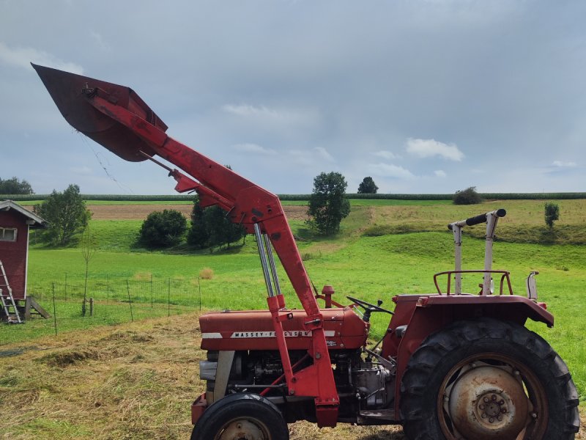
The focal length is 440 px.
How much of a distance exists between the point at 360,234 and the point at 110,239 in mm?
31157

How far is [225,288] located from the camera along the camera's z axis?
888 inches

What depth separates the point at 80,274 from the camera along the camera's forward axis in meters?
29.4

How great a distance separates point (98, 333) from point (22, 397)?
566cm

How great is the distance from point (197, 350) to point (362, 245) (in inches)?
1525

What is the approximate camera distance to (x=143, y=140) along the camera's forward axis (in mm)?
3955

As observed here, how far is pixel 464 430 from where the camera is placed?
3.57 metres

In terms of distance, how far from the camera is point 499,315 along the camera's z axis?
12.8ft

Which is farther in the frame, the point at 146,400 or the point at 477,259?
the point at 477,259

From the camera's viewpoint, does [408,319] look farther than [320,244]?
No

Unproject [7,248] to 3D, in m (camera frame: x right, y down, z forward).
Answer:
(-10.34, 1.02, 16.08)

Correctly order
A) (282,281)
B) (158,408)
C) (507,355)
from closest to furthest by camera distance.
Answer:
(507,355), (158,408), (282,281)

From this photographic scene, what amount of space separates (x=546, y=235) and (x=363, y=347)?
152 feet

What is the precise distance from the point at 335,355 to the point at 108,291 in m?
18.9

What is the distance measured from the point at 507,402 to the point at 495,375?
0.22 m

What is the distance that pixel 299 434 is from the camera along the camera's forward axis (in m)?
4.66

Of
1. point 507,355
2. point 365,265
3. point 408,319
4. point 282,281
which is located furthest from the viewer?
point 365,265

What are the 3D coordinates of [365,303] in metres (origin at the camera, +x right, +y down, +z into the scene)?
(0.73, 0.84, 4.45)

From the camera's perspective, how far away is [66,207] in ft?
193

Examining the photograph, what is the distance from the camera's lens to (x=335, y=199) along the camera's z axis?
58875 mm

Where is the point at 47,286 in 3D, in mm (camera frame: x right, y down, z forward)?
(-12490, 3379, 22609)

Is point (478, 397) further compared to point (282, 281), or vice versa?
point (282, 281)

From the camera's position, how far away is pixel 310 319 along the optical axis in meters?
3.73
